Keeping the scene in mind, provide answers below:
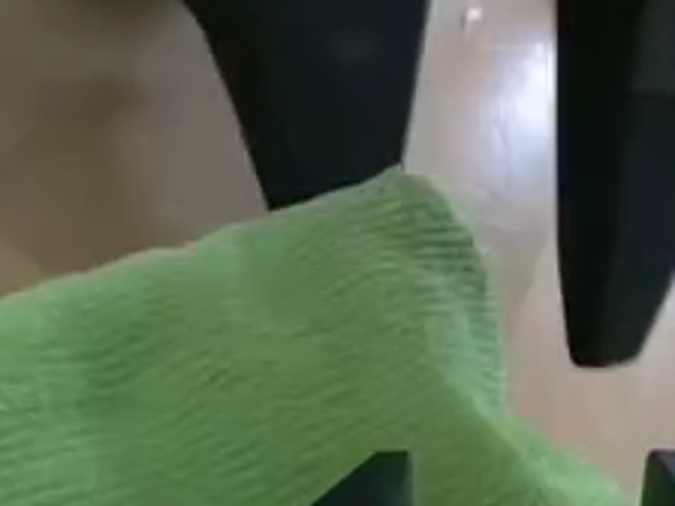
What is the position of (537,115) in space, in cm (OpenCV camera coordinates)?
(5.5, -3.7, 26.8)

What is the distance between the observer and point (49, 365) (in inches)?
5.72

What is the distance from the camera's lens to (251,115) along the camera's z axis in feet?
0.598

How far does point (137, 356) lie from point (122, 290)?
0.011m

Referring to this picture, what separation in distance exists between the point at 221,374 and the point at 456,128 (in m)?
0.116

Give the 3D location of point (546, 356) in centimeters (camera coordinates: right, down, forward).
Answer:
(4.7, 2.3, 21.3)

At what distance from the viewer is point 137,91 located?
0.636 ft

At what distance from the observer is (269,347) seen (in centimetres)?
15.3

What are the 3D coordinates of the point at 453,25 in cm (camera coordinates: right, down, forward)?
(3.2, -6.2, 27.0)

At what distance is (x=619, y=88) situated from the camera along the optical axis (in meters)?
0.121

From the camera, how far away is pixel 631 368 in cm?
22.6

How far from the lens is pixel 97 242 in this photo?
0.169 m

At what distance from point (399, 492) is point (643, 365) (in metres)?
0.150

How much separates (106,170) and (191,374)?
0.047 m

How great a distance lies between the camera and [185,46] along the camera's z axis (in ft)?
0.682

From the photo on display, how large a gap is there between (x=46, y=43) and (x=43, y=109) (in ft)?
0.052

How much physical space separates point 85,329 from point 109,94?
2.24 inches

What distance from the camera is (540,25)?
11.71 inches
